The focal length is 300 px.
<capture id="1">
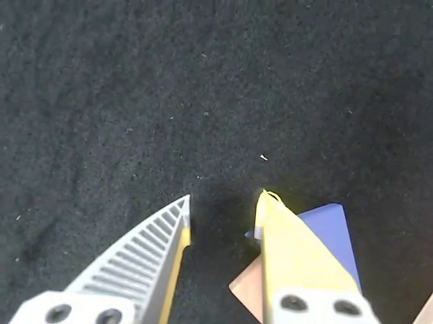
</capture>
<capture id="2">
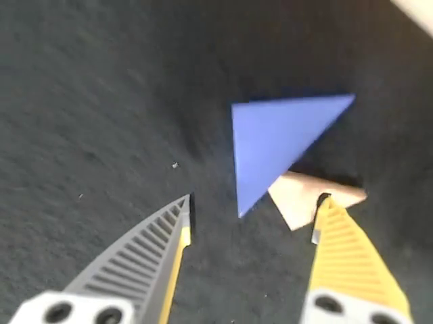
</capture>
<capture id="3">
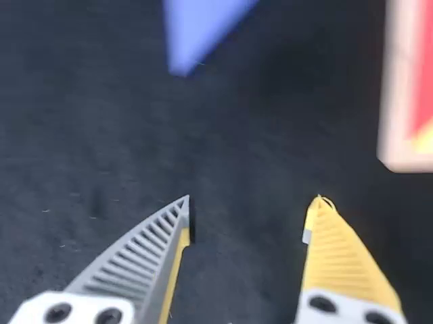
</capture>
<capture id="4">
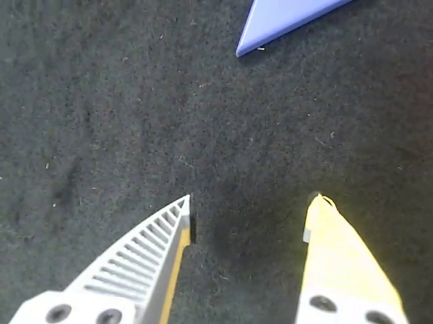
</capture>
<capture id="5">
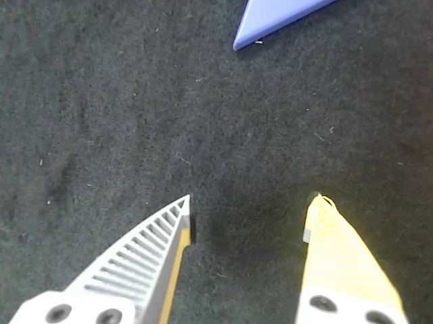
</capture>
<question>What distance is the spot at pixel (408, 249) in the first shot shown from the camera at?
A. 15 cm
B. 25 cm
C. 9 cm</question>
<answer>A</answer>
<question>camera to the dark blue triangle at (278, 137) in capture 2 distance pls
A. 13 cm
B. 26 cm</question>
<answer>A</answer>
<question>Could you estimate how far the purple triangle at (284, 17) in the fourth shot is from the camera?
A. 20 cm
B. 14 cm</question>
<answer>B</answer>
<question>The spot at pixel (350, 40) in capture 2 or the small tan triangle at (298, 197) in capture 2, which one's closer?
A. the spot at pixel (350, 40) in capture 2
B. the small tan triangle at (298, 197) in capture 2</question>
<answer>A</answer>
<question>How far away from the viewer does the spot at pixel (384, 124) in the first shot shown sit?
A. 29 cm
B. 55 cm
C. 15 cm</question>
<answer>C</answer>
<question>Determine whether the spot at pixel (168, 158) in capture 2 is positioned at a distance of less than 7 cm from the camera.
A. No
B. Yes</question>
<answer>A</answer>
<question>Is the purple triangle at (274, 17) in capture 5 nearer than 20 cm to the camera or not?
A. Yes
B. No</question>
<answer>A</answer>
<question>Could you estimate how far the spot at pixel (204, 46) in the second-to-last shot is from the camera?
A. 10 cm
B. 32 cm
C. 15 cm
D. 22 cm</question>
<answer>C</answer>
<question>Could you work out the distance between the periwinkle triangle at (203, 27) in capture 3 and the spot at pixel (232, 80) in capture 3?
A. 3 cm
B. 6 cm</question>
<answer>A</answer>
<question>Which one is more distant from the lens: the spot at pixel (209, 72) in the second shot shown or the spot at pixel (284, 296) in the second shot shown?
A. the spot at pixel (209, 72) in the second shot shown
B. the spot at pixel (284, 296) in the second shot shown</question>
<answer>B</answer>
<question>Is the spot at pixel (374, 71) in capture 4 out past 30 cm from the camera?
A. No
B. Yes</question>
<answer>A</answer>
